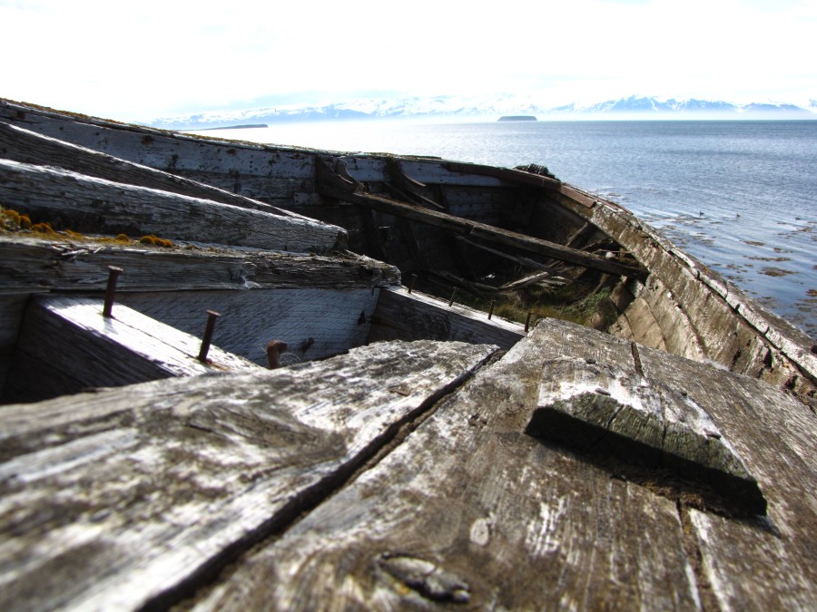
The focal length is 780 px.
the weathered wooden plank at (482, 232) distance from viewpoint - 4.10 metres
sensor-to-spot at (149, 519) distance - 1.04 metres
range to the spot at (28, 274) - 1.46 metres
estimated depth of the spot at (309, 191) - 4.31 metres
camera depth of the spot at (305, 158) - 4.28 metres
